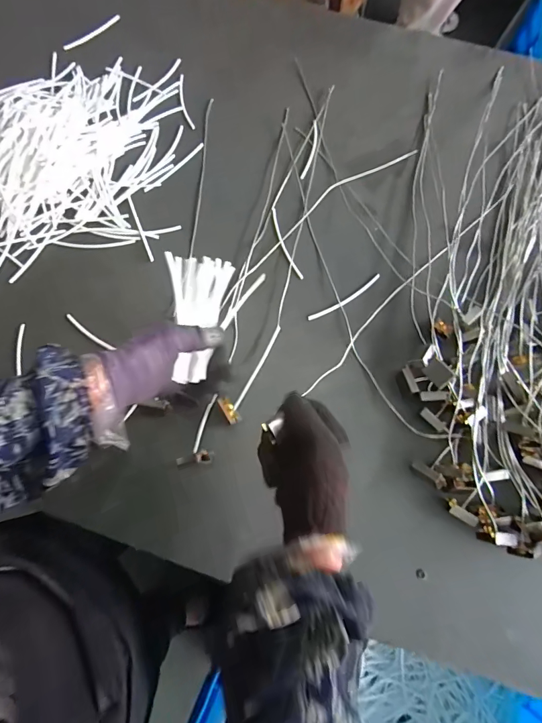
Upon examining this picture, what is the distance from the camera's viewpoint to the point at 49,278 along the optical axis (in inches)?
21.45

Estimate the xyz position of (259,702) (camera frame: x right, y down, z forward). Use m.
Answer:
(-0.008, 0.233, 0.286)

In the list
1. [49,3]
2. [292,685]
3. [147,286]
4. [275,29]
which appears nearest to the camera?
[292,685]

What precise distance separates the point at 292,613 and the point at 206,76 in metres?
0.770

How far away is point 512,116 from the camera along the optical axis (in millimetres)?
641

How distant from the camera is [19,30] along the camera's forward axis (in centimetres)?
80.7

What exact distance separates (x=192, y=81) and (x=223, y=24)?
0.144m

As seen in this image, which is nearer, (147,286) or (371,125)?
(147,286)

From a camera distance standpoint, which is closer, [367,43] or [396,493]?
[396,493]

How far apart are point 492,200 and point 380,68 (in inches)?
13.22

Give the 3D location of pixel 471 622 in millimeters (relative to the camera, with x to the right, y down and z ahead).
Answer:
(217, 281, 450)

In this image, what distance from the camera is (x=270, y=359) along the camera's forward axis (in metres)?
0.533

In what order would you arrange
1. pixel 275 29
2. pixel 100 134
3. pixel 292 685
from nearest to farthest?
pixel 292 685
pixel 100 134
pixel 275 29

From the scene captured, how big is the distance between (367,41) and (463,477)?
775 mm

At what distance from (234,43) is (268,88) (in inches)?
4.37

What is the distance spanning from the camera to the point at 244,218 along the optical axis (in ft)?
1.919

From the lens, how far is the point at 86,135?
0.595 m

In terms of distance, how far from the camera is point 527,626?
45.2 cm

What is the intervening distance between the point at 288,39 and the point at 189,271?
56.4 centimetres

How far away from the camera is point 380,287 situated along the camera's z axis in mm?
551

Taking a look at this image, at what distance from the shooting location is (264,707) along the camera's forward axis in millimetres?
283

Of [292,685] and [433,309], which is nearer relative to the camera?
[292,685]

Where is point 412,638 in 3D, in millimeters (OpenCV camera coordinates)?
(148, 291, 437)
